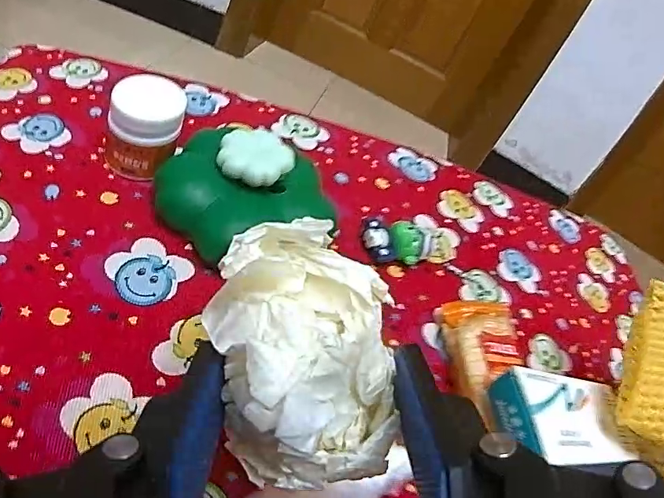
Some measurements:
Q1. Would the orange snack packet at (481, 341) take up more of the picture if it were relocated to the paper wad's position?
A1. yes

Q2. If you ran np.flipud on the photo, which side would the white-lidded jar appear on, left or right?
A2. left

Q3. Asked which side of the paper wad the orange snack packet at (481, 341) is on, which answer would be the truth, right or left?
A3. right

Q4. If you sort the paper wad and the orange snack packet at (481, 341) by x ascending, which is at index 0, the paper wad or the orange snack packet at (481, 341)?
A4. the paper wad

Q5. If arms enter from the left and right edges of the photo and the nearer arm always does the grasp, should the right arm take the white-lidded jar?
A5. no

Q6. Which would a lidar pulse from the camera bounce back from sooner: the orange snack packet at (481, 341) or the paper wad?
A6. the paper wad

